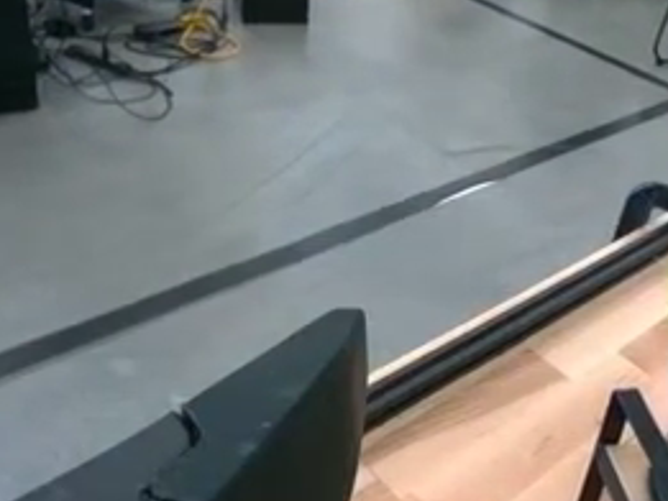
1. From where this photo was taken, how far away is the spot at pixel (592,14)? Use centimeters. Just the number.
401
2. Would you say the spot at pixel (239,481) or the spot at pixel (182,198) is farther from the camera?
spot at pixel (182,198)
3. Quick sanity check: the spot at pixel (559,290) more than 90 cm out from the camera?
No
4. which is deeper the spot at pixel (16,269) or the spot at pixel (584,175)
spot at pixel (584,175)
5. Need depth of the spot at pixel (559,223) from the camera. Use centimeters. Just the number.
248
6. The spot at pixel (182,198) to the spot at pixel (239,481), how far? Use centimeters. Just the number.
246
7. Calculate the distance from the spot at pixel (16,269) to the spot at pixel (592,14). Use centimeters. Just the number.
303
